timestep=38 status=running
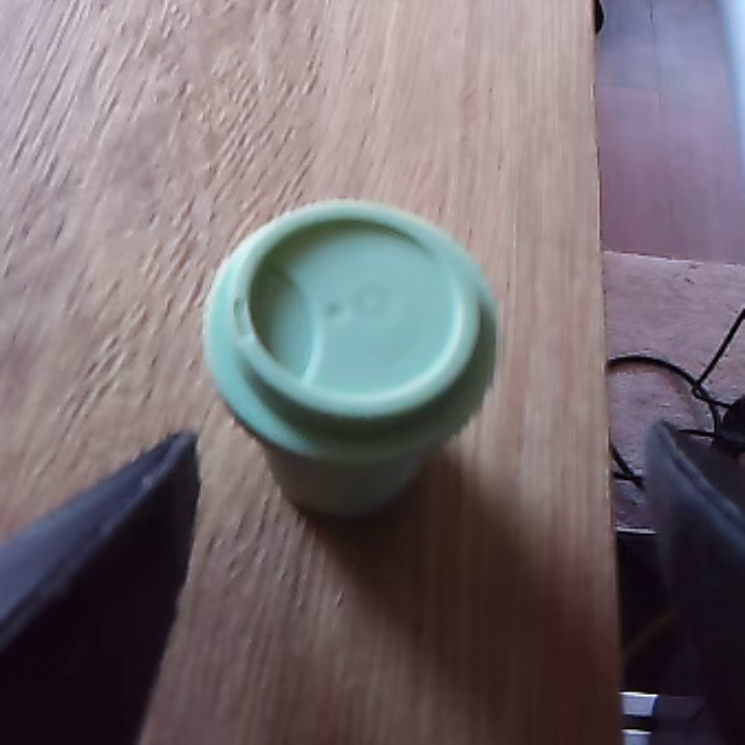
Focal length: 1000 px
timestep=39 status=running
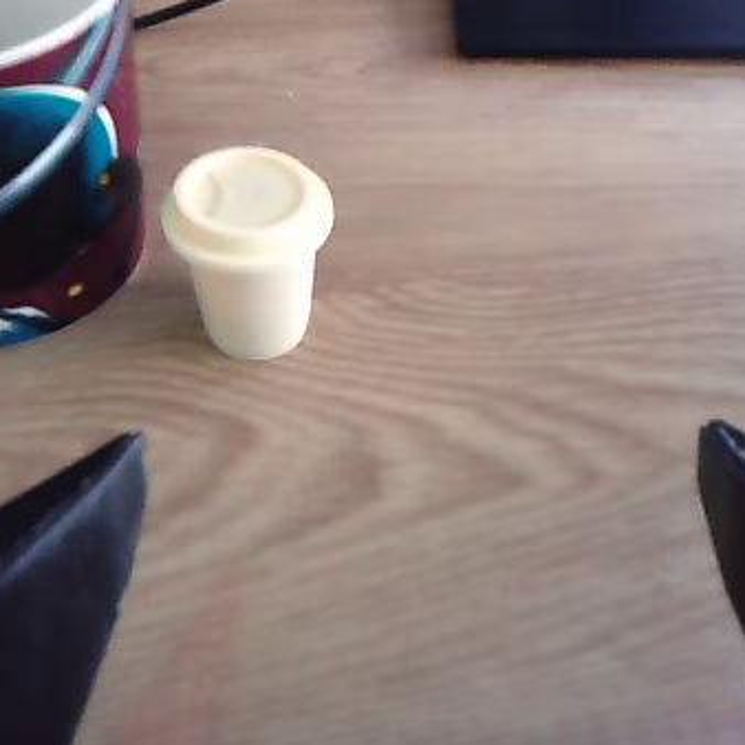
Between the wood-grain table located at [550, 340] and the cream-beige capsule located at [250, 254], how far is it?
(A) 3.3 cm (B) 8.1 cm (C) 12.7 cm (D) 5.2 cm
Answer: (B) 8.1 cm
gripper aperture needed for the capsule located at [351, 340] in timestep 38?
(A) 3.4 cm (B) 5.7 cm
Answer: (A) 3.4 cm
